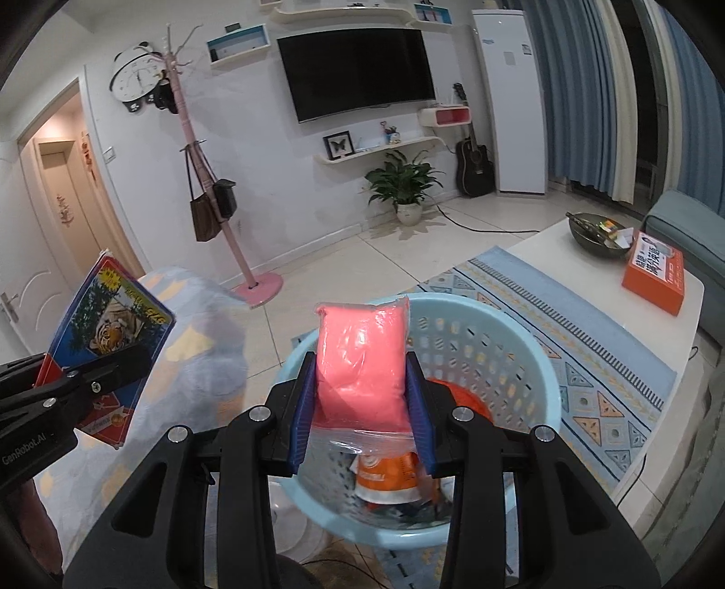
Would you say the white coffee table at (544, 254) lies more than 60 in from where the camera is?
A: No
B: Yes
A
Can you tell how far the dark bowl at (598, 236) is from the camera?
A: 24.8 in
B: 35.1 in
A
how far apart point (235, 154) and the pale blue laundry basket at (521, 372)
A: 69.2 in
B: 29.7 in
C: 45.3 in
A
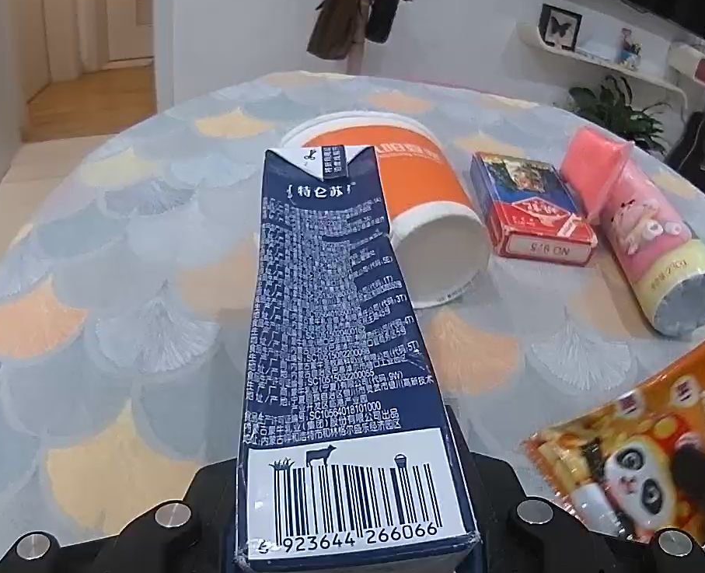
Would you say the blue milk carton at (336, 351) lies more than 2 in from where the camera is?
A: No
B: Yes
B
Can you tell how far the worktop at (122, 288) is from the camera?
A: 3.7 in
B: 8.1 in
B
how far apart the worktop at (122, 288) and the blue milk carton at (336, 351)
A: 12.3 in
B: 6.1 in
B
